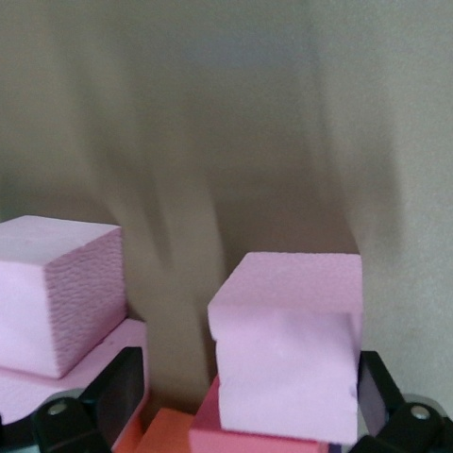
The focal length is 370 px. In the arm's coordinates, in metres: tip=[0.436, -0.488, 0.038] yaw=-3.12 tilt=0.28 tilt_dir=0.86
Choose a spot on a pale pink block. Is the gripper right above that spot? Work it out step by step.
Pale pink block: pixel (48, 288)
Spot straight below the gripper: (251, 368)
Error right in the picture: about -0.087 m
Error up in the picture: about 0.038 m
Picture right, in the arm's axes = (cos(yaw), sin(yaw)) = (cos(-3.12), sin(-3.12)) = (-1.000, -0.022)
Picture up, in the arm's axes = (-sin(yaw), cos(yaw)) = (0.022, -1.000)
Move = error right * picture right + error up * picture up = -0.087 * (-1.000, -0.022) + 0.038 * (0.022, -1.000) = (0.088, -0.036) m
Target = tip + move = (0.436, -0.488) + (0.088, -0.036) = (0.524, -0.524) m
Length of the move = sqrt(0.088^2 + (-0.036)^2) = 0.095 m
Lined up (within 0.02 m)? 0.095 >= 0.02, so no
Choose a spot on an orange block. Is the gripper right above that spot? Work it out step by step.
Orange block: pixel (165, 436)
Spot straight below the gripper: (251, 368)
Error right in the picture: about -0.066 m
Error up in the picture: about -0.082 m
Picture right, in the arm's axes = (cos(yaw), sin(yaw)) = (cos(-3.12), sin(-3.12)) = (-1.000, -0.022)
Picture up, in the arm's axes = (-sin(yaw), cos(yaw)) = (0.022, -1.000)
Move = error right * picture right + error up * picture up = -0.066 * (-1.000, -0.022) + (-0.082) * (0.022, -1.000) = (0.064, 0.083) m
Target = tip + move = (0.436, -0.488) + (0.064, 0.083) = (0.500, -0.405) m
Length of the move = sqrt(0.064^2 + 0.083^2) = 0.105 m
Lined up (within 0.02 m)? 0.105 >= 0.02, so no
